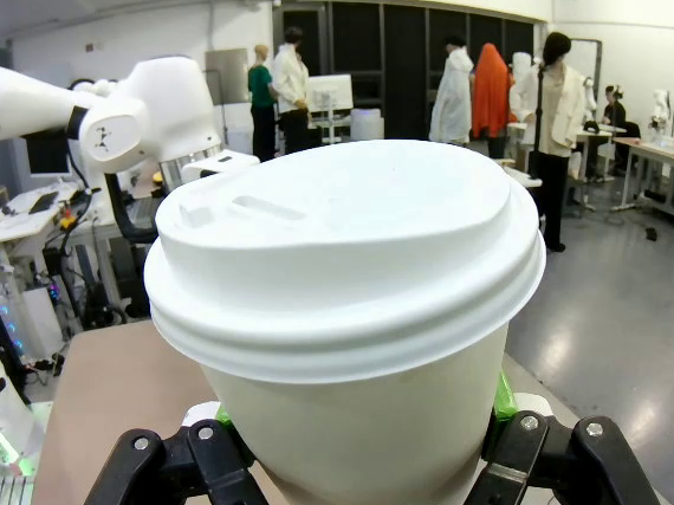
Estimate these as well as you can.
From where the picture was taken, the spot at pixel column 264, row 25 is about 579.7 cm away.
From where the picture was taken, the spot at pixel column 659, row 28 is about 438.9 cm away.
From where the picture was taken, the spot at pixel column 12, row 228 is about 186.7 cm away.
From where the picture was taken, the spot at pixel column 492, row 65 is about 376.7 cm away.
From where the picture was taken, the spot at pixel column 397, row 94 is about 668.5 cm away.
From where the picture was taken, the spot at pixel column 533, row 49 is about 708.3 cm away.
